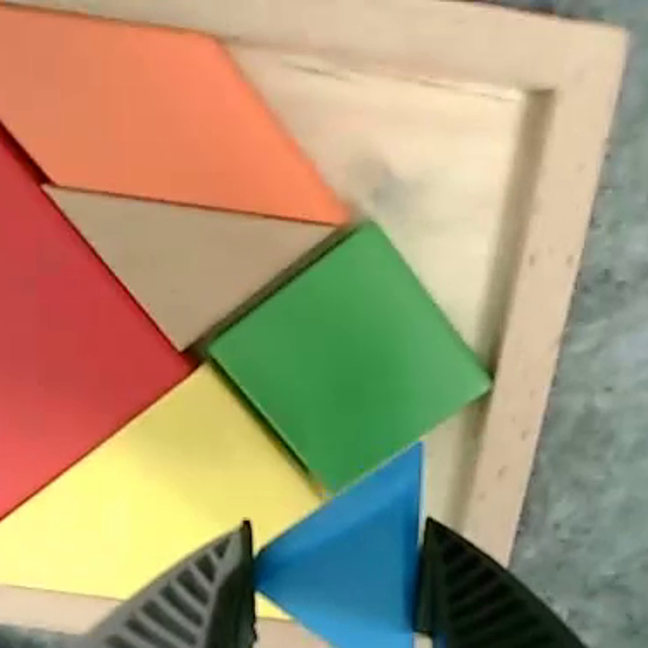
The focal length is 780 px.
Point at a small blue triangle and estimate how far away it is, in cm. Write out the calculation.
Position in the image: (355, 554)
Endpoints: (257, 559), (419, 570)
Size in the image = sqrt((419 - 257)**2 + (570 - 559)**2) = 162 px
Actual size ~ 2.3 cm
Distance from the camera = focal length * actual size / size in the image = 780 * 2.3 / 162 = 11.1 cm
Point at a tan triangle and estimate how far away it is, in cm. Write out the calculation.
Position in the image: (185, 259)
Endpoints: (172, 342), (190, 208)
Size in the image = sqrt((190 - 172)**2 + (342 - 208)**2) = 135 px
Actual size ~ 2.2 cm
Distance from the camera = focal length * actual size / size in the image = 780 * 2.2 / 135 = 12.7 cm
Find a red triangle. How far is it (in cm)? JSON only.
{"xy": [2, 328], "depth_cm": 12.7}
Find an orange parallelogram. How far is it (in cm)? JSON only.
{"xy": [142, 105], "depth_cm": 11.0}
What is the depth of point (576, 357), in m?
0.133
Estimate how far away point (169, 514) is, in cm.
14.1
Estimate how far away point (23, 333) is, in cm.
12.7
